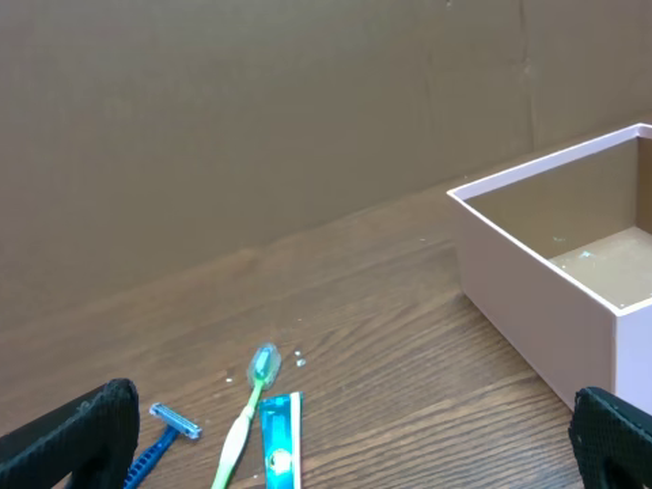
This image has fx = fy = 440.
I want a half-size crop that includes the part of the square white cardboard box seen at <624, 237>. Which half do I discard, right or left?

left

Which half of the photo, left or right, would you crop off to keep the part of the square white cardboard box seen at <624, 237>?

left

